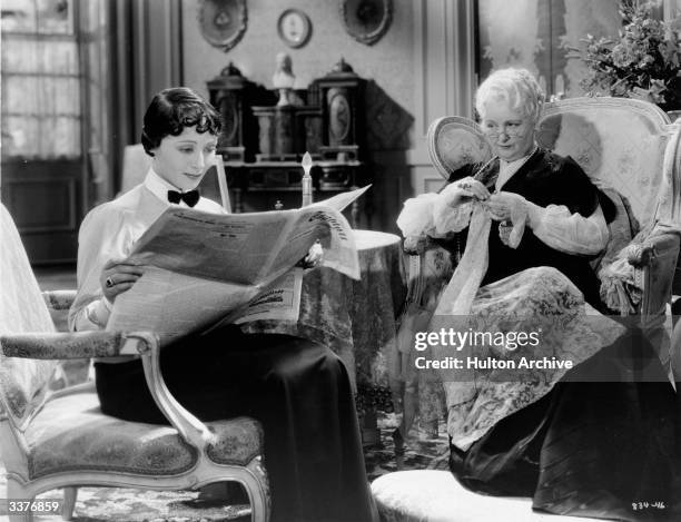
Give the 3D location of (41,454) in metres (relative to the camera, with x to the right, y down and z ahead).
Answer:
(-0.58, 0.38, 1.88)

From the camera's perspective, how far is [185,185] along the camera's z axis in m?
2.02

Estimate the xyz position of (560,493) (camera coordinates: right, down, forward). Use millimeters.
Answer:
(466, 493, 2041)

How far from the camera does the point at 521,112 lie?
2334 mm

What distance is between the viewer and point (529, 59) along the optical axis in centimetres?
614

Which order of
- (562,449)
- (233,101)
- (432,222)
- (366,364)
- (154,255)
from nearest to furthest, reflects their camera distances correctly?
(154,255)
(562,449)
(432,222)
(366,364)
(233,101)

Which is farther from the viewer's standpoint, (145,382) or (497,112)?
(497,112)

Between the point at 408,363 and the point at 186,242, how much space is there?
127cm

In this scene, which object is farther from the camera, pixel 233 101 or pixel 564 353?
pixel 233 101

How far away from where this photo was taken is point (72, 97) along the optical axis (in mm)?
8086

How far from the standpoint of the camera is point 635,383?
7.32ft

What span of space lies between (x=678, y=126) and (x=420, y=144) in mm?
4493

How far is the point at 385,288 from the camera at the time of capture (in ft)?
10.2

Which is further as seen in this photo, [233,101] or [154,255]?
[233,101]

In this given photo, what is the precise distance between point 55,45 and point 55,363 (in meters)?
6.49

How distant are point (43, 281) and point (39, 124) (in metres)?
1.58

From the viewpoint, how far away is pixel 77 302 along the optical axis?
6.31 feet

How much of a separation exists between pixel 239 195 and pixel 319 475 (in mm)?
5461

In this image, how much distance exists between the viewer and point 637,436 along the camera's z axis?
216 centimetres

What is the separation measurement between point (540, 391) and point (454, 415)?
225mm

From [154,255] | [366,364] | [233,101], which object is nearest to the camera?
[154,255]

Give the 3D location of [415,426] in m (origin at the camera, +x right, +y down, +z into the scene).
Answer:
(0.21, 0.47, 2.72)

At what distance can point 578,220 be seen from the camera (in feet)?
7.52
